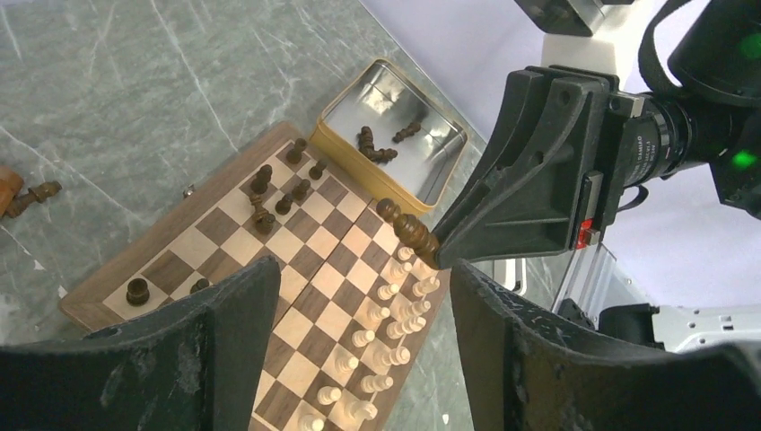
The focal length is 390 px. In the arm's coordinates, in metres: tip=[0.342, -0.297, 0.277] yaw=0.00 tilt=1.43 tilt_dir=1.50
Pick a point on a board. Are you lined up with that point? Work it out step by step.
Board: pixel (331, 242)
Going straight down, the gripper lands at: (233, 363)
Offset right in the image ≈ 0.075 m
Offset up in the image ≈ 0.131 m
Image right, in the arm's axes = (cos(yaw), sin(yaw)) = (cos(0.00), sin(0.00)) = (1.000, 0.000)
Image up, in the arm's axes = (-sin(yaw), cos(yaw)) = (0.000, 1.000)
Move = offset right · image right + offset up · image up = 0.075 · (1.000, 0.000) + 0.131 · (0.000, 1.000) = (0.075, 0.131) m
Goal = tip + move = (0.342, -0.297) + (0.075, 0.131) = (0.417, -0.166) m
Length of the move = √(0.075² + 0.131²) = 0.151 m
Lined up (within 0.02 m)? 0.151 ≥ 0.02, so no
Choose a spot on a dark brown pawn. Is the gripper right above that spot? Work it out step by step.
Dark brown pawn: pixel (138, 294)
Going straight down, the gripper lands at: (233, 363)
Offset right in the image ≈ -0.089 m
Offset up in the image ≈ 0.040 m
Image right, in the arm's axes = (cos(yaw), sin(yaw)) = (cos(0.00), sin(0.00)) = (1.000, 0.000)
Image up, in the arm's axes = (-sin(yaw), cos(yaw)) = (0.000, 1.000)
Move = offset right · image right + offset up · image up = -0.089 · (1.000, 0.000) + 0.040 · (0.000, 1.000) = (-0.089, 0.040) m
Goal = tip + move = (0.342, -0.297) + (-0.089, 0.040) = (0.253, -0.257) m
Length of the move = √((-0.089)² + 0.040²) = 0.098 m
Lined up (within 0.02 m)? 0.098 ≥ 0.02, so no
